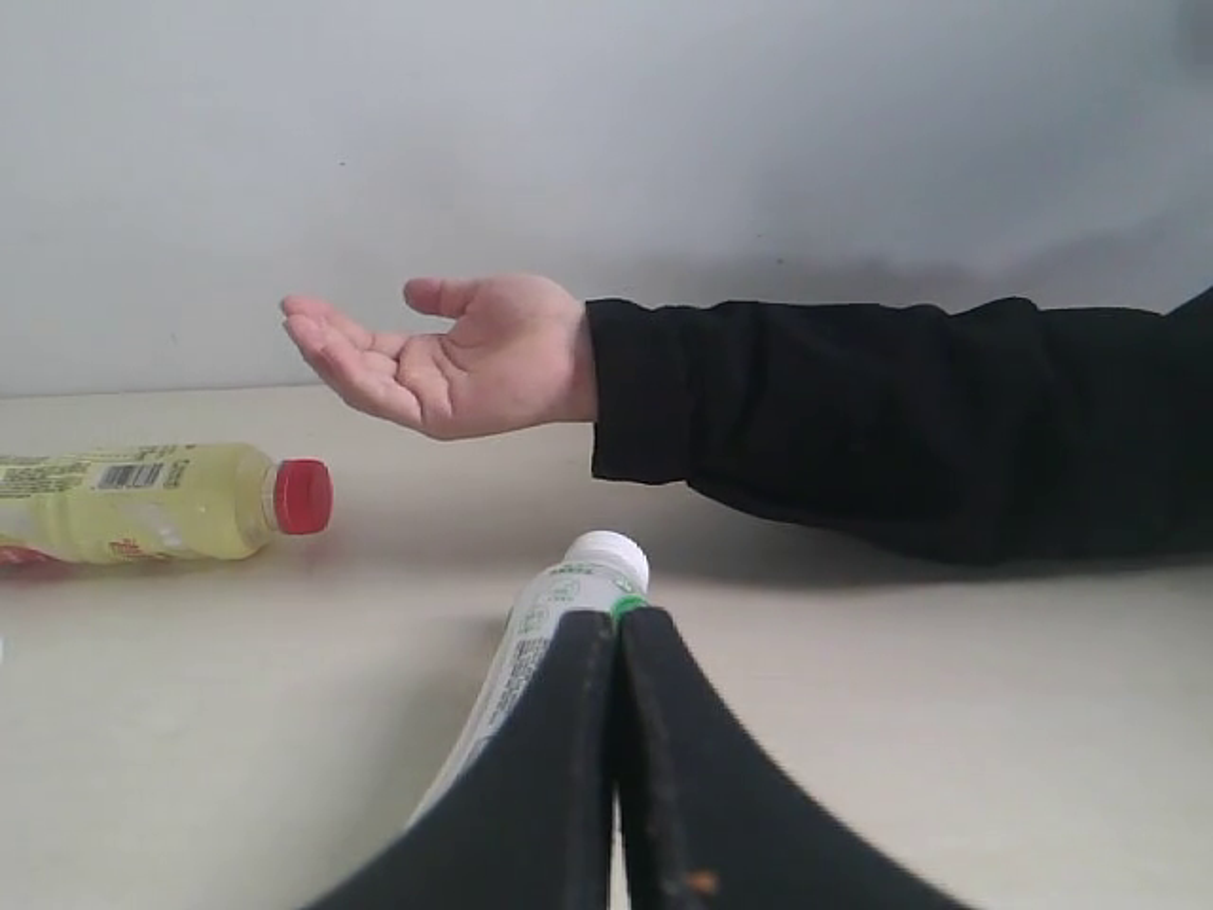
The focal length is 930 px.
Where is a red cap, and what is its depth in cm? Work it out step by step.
Position in the image: (306, 484)
Opposite edges: (304, 461), (304, 533)
Size in pixels = 533 - 461 = 72 px
Physical size ~ 3.8 cm
Depth = focal length * physical size / size in pixels = 930 * 3.8 / 72 = 49.1 cm
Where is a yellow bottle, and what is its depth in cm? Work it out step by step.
Position in the image: (103, 507)
Opposite edges: (162, 445), (167, 557)
Size in pixels = sqrt((167 - 162)**2 + (557 - 445)**2) = 112 px
Physical size ~ 5.9 cm
Depth = focal length * physical size / size in pixels = 930 * 5.9 / 112 = 49.0 cm
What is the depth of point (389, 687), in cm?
41.9
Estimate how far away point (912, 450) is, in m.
0.391
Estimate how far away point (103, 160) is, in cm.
64.4
